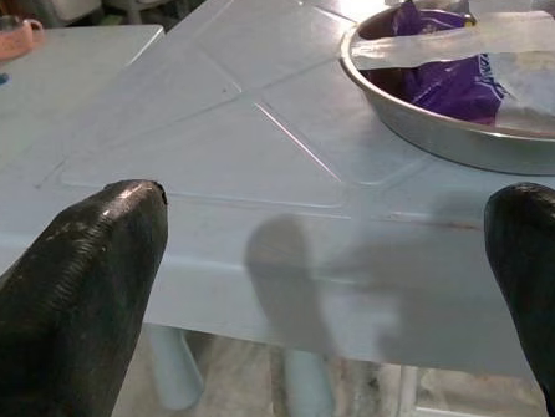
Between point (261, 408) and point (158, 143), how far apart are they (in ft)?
2.514

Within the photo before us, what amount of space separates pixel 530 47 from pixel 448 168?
0.067 meters

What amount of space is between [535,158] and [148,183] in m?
0.136

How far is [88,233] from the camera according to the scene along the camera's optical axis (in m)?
0.074

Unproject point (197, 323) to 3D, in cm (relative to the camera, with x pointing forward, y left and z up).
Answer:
(18.7, 2.9, -4.1)

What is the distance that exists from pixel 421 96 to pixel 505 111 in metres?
0.036

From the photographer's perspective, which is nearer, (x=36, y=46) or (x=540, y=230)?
(x=540, y=230)

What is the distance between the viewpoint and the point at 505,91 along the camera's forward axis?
20.0cm

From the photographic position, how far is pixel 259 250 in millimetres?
179

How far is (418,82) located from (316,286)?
0.109 m

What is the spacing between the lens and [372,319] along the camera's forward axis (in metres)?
0.167

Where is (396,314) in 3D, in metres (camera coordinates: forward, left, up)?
(0.164, -0.038, -0.034)

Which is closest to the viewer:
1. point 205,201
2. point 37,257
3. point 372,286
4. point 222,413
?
point 37,257

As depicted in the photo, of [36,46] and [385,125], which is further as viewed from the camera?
[36,46]

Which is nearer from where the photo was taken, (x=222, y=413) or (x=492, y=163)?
(x=492, y=163)

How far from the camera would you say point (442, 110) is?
211 millimetres

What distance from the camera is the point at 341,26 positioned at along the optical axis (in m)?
0.360

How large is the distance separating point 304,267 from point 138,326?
0.281 ft

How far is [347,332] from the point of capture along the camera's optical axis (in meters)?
0.172

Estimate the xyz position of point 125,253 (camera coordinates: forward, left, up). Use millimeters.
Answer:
(81, 24, -7)

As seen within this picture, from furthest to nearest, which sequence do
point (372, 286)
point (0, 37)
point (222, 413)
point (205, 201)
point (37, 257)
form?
point (0, 37)
point (222, 413)
point (205, 201)
point (372, 286)
point (37, 257)

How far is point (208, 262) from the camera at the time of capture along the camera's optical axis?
0.177m

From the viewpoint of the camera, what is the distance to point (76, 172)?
232 millimetres
